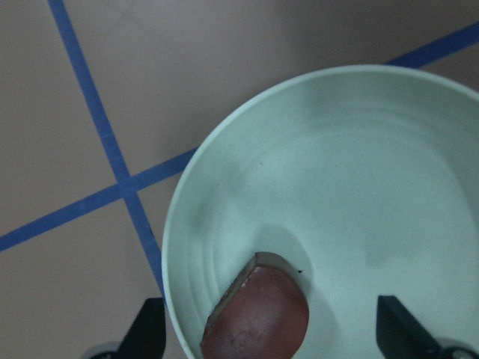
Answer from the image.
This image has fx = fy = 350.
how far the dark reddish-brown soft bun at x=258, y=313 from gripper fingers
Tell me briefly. Close to 0.9 cm.
